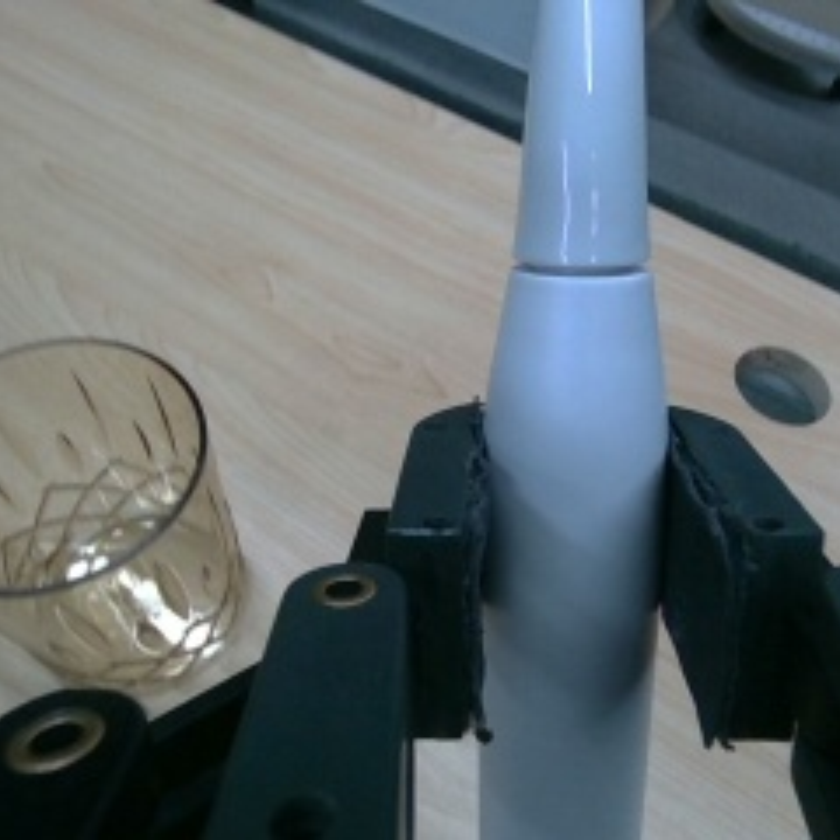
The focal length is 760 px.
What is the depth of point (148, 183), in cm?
40.0
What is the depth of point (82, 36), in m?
0.47
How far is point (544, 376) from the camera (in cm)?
8.7
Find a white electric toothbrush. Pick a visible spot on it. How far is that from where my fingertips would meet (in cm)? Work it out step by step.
Where the fingertips would meet: pixel (563, 464), depth: about 11.2 cm
White electric toothbrush: pixel (579, 411), depth: about 8.7 cm
Ahead = object depth - fingertip depth = 8.7 - 11.2 = -2.5 cm
Right of the fingertips: about 0.0 cm
Down from the fingertips: about -0.7 cm
Total distance = sqrt(ahead^2 + right^2 + down^2) = sqrt((-2.5)^2 + 0.0^2 + (-0.7)^2) = 2.6 cm
